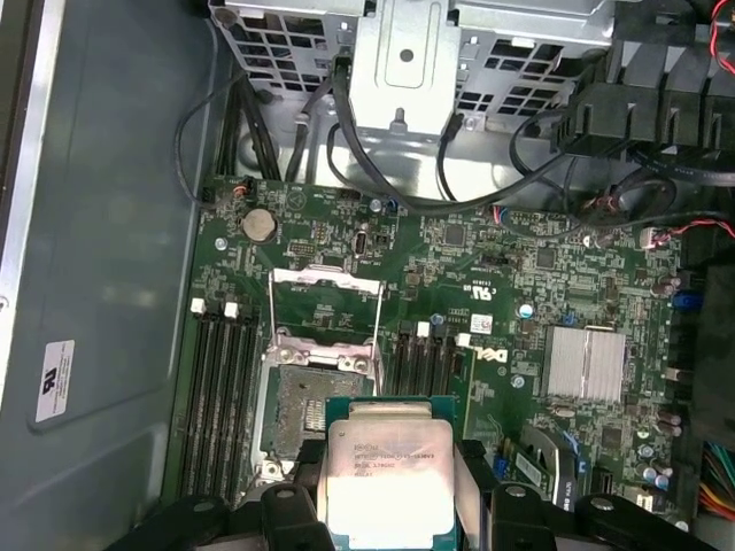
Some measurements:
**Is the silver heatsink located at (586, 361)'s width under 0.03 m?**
no

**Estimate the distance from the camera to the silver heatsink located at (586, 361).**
about 0.272 m

